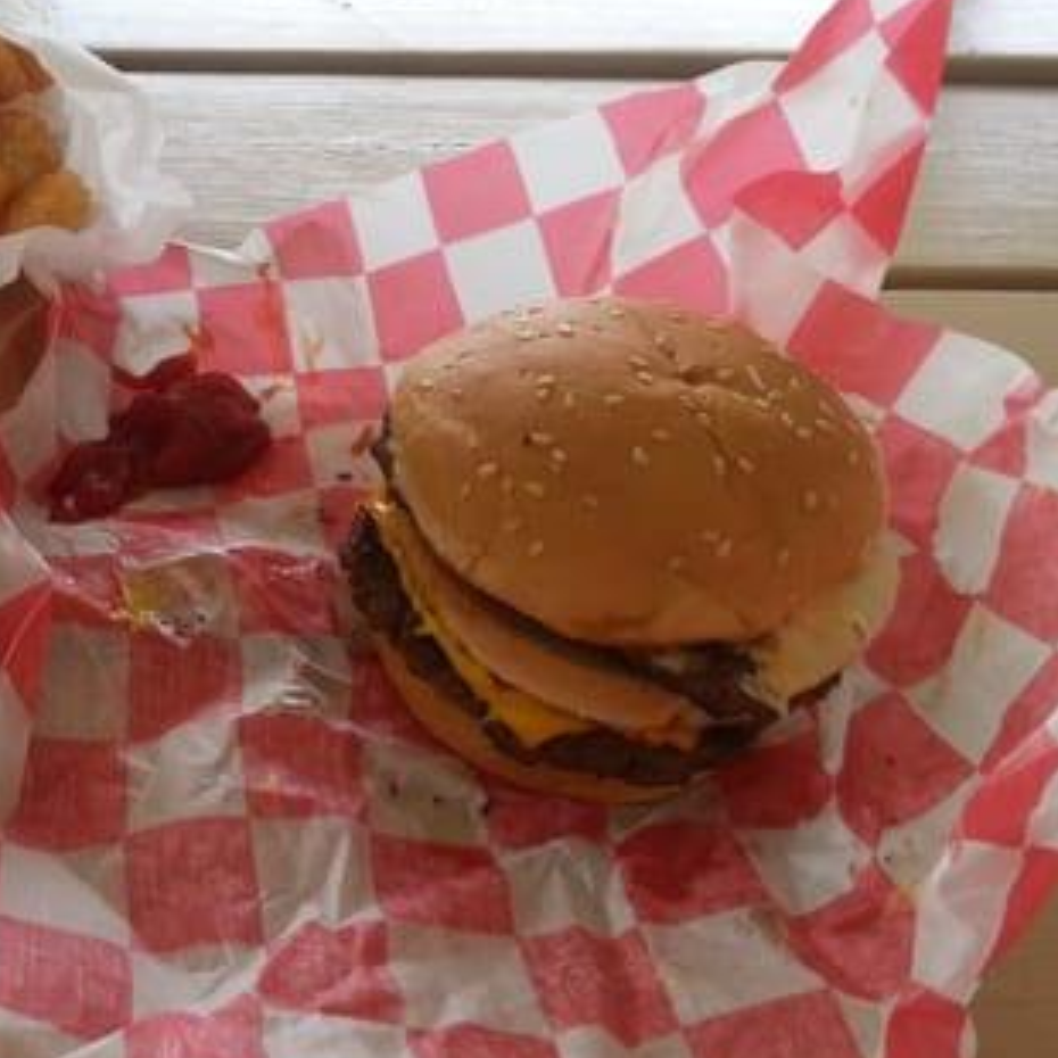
### Which object, the bottom bun seen at 489,752 or the white paper wrapper seen at 73,110, has more distance to the camera?
white paper wrapper

### The sesame seed bun seen at 633,472, length end to end, in inches? Roughly is fine. Just the number.
5

### From the camera, how far is the sesame seed bun seen at 633,472, in inches? Roughly is fine. Just the number.
23

